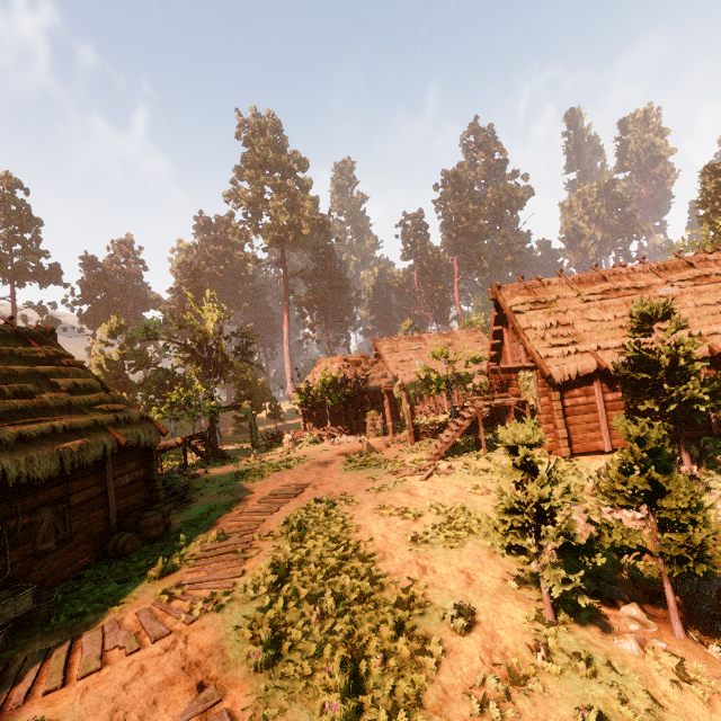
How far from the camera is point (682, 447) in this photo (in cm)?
1197

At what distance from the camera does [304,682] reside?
19.0ft

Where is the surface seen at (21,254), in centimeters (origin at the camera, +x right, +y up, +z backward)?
(-4211, 1324, -4484)

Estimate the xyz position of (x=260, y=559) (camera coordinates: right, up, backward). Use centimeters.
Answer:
(-259, -516, -935)

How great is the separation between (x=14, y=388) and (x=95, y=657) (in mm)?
7928

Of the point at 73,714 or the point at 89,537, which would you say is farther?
the point at 89,537

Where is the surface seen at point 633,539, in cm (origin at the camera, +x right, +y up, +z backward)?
(473, -309, -624)

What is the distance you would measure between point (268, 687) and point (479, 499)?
8.44m

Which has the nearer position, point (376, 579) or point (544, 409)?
point (376, 579)

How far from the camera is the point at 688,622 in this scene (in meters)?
7.02

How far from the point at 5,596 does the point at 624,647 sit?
12057mm

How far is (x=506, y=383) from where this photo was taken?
19.9 metres

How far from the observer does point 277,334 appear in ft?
248

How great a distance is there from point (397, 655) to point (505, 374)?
16.2 m

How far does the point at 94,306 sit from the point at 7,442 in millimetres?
55909

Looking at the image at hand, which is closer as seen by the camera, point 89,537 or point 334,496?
point 89,537

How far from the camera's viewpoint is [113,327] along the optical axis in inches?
1474

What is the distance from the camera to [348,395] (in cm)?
2627

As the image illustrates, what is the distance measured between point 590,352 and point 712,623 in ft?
31.1

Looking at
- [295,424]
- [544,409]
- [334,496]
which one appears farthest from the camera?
[295,424]

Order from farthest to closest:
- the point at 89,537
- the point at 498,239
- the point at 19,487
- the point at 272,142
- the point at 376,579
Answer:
1. the point at 498,239
2. the point at 272,142
3. the point at 89,537
4. the point at 19,487
5. the point at 376,579

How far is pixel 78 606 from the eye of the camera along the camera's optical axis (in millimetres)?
8273

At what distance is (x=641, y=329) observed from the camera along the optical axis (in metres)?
12.7
